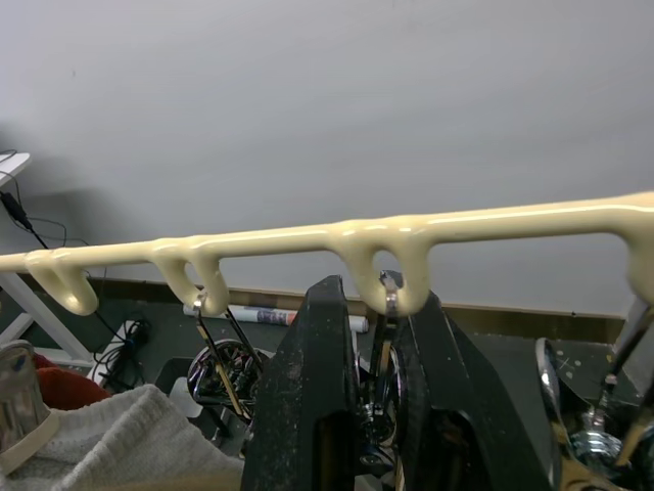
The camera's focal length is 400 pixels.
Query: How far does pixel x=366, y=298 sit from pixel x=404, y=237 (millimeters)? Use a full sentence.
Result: The straight-line distance between pixel x=404, y=237 and pixel x=366, y=298 is 15 mm.
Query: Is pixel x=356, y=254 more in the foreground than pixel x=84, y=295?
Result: yes
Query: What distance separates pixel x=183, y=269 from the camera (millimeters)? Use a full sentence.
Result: In camera coordinates, pixel x=183, y=269 has a depth of 93 mm.
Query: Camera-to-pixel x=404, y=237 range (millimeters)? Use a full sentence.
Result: Measured from the camera, pixel x=404, y=237 is 72 mm away.
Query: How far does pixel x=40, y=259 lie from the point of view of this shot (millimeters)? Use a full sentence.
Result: The scene depth at pixel x=40, y=259 is 103 mm.
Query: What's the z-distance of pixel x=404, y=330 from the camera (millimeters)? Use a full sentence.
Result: Looking through the camera, pixel x=404, y=330 is about 75 mm away.
